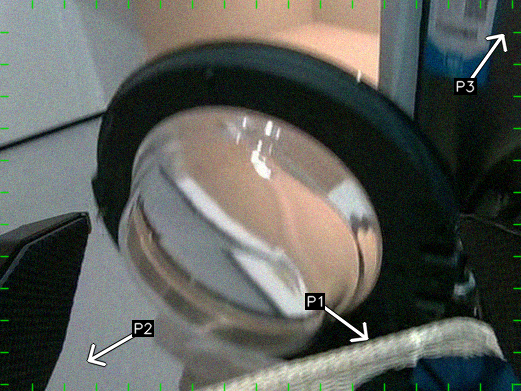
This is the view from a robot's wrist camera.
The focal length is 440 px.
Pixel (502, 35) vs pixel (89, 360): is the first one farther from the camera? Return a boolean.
false
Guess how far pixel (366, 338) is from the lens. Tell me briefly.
Pixel (366, 338) appears at a camera distance of 51.3cm.
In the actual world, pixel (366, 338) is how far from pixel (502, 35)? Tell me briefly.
Measured in 3D, the distance from pixel (366, 338) to pixel (502, 35) is 34.2cm.
